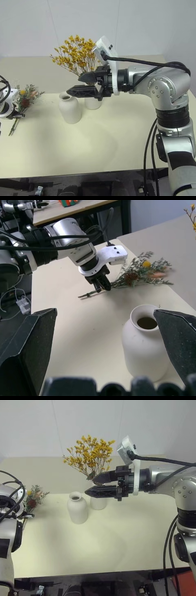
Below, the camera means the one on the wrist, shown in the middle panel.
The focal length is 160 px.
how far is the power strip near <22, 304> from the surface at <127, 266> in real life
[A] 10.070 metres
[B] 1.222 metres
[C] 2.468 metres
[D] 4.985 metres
[B] 1.222 metres

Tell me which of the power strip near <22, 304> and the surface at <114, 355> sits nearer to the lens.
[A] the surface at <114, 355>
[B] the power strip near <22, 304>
[A] the surface at <114, 355>

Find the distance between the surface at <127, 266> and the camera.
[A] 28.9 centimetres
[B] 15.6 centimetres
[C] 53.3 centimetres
[C] 53.3 centimetres

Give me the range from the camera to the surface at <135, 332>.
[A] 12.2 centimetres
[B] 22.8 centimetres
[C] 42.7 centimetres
[B] 22.8 centimetres

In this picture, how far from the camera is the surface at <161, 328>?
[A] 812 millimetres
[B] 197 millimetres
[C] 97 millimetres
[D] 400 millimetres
[C] 97 millimetres

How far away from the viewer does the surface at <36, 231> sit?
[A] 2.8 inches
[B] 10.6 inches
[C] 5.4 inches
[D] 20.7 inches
[B] 10.6 inches

